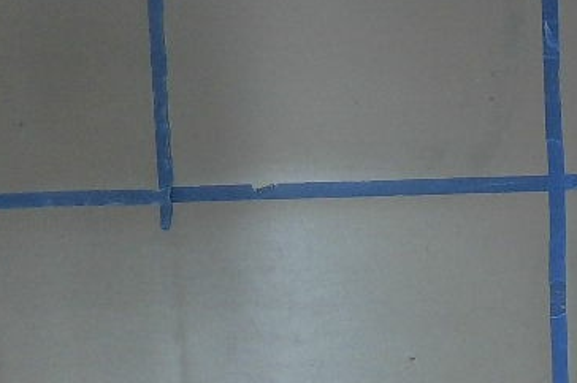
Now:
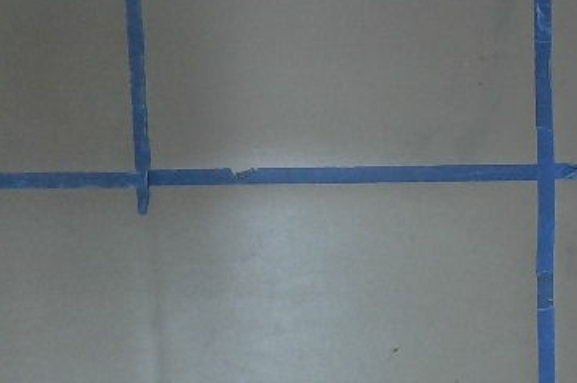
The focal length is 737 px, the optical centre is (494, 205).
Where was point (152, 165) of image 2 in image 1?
[175, 182]
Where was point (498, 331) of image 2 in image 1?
[512, 339]
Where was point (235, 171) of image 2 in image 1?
[255, 187]
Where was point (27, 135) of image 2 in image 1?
[54, 155]
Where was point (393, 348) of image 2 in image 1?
[410, 357]
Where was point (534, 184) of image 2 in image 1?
[546, 195]
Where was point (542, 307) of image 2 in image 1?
[555, 315]
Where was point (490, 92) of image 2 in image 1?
[501, 107]
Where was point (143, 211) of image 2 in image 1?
[166, 227]
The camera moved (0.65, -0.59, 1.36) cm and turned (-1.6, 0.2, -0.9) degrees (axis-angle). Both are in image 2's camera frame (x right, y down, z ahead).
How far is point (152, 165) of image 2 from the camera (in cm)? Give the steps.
Match in image 1: (175, 182)
Lens distortion: small
Without the rotation = (175, 182) rotated by (1.6, -0.2, 0.9) degrees = (172, 156)
Parallax in x = 172 − 152 = 20 px
Pixels from centre = 172 − 494 = -322 px
Depth = (focal length × move right − pixels from centre × move ahead) / parallax = (737 × 0.65 − (-322) × 1.36) / 20 = (479.05 − (-437.92)) / 20 = 916.97 / 20 = 45.8 cm
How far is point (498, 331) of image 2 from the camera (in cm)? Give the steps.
Match in image 1: (512, 339)
Lens distortion: small
Without the rotation = (512, 339) rotated by (1.6, -0.2, 0.9) degrees = (507, 318)
Parallax in y = 318 − 331 = -13 px
Pixels from centre = 318 − 205 = 113 px
Depth = (focal length × move down − pixels from centre × move ahead) / parallax = (737 × (-0.59) − 113 × 1.36) / (-13) = (-434.83 − 153.68) / (-13) = -588.51 / (-13) = 45.3 cm
